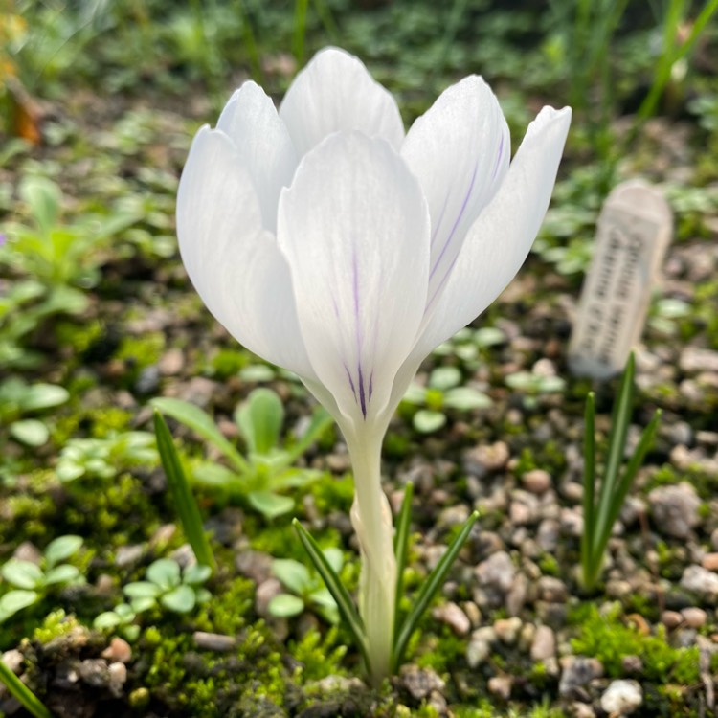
lens-to-white crocus flower seen at (359,249) distance ... 0.150 meters.
Euclidean the white crocus flower seen at (359,249)–the crocus petal seen at (355,264) ... 0.002 meters.
nearer the camera, the crocus petal seen at (355,264) or the small seedling seen at (612,479) ... The crocus petal.
measured depth of the spot at pixel (53,267) ... 0.315 meters.
camera-to-pale green stem seen at (373,547) distance ... 0.183 meters.
camera range to the white plant marker seen at (620,280) ... 0.270 meters.
distant one of the spot at pixel (608,346), the pebble seen at (675,509) ... The spot at pixel (608,346).
